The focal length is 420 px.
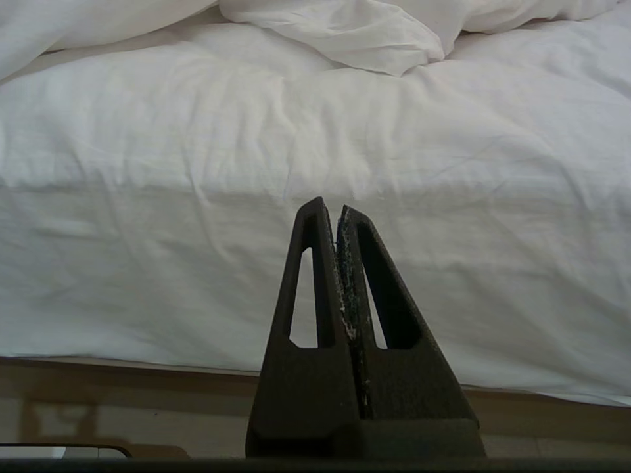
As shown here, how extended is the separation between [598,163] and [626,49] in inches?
7.98

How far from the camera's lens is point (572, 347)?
36.8 centimetres

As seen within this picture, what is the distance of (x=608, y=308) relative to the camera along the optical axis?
0.337 m

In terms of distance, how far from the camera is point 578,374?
0.388m

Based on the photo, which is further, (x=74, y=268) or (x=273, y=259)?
(x=74, y=268)

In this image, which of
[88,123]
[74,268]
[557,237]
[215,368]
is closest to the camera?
[557,237]

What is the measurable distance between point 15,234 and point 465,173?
38.2cm

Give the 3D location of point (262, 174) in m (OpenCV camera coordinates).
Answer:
(-0.040, -0.047, 0.321)

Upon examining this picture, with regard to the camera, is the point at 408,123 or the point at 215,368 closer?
the point at 408,123

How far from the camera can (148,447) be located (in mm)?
675

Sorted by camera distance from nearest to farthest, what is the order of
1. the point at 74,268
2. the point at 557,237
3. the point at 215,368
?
the point at 557,237 → the point at 74,268 → the point at 215,368

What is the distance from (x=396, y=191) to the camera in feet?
1.024

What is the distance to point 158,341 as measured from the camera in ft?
1.386

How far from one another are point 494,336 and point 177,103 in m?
0.335

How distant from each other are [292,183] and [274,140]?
1.57 inches

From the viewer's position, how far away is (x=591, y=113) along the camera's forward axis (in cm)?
33.3

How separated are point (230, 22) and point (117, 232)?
0.284m

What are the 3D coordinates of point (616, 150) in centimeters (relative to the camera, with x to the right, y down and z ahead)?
(21.9, -6.3, 31.1)

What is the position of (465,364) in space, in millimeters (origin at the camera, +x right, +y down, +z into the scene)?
(140, 120, 398)

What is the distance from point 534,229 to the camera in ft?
1.036

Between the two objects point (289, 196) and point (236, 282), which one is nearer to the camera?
point (289, 196)

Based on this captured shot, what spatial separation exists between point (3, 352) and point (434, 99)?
49.6 centimetres

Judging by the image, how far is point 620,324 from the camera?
0.344 meters
